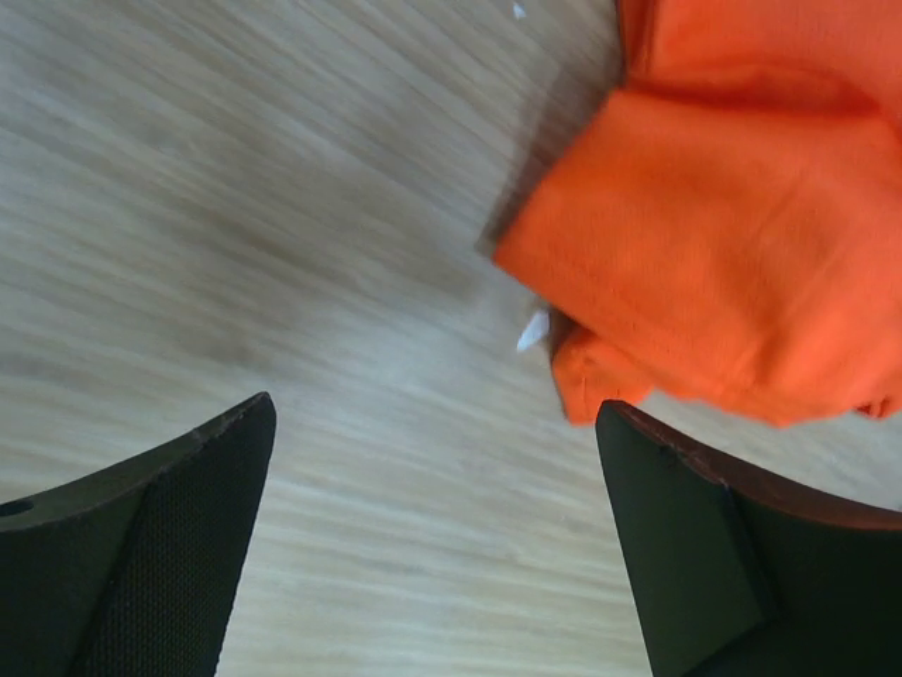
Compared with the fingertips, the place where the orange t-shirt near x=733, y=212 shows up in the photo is higher.
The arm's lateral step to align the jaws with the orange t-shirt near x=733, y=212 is 8 centimetres to the right.
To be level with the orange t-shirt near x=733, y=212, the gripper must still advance 4 centimetres.
